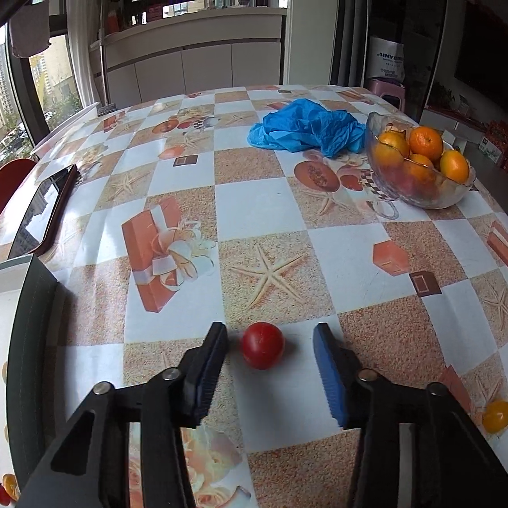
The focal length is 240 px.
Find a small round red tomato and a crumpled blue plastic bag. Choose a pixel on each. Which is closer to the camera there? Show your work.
Small round red tomato: at (262, 345), depth ~ 10.8 cm
Crumpled blue plastic bag: at (306, 129), depth ~ 22.3 cm
Depths: 10.8 < 22.3
Answer: small round red tomato
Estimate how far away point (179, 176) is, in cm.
20.9
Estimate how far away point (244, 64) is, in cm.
103.0
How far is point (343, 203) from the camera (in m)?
0.191
